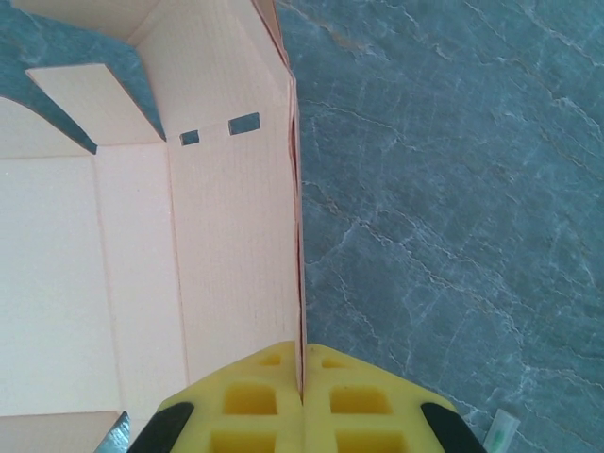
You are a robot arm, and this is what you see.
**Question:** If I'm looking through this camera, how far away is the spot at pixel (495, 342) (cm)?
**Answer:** 23.5 cm, roughly.

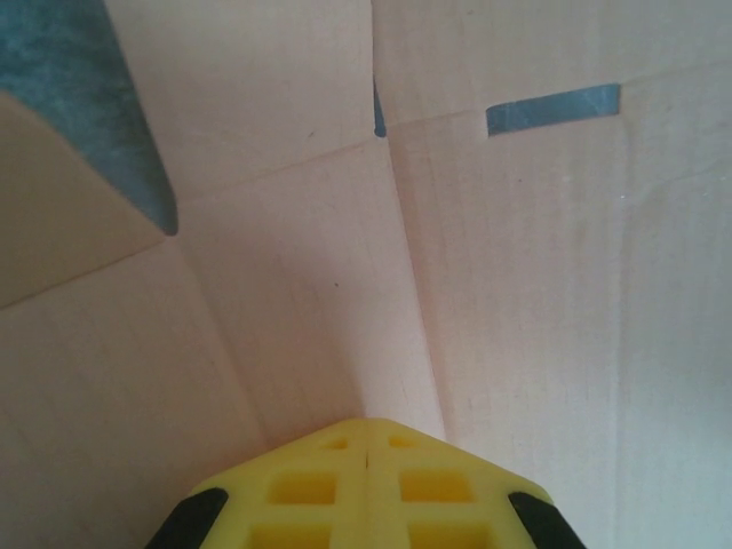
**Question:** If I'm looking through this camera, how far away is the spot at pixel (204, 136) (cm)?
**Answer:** 7.2 cm, roughly.

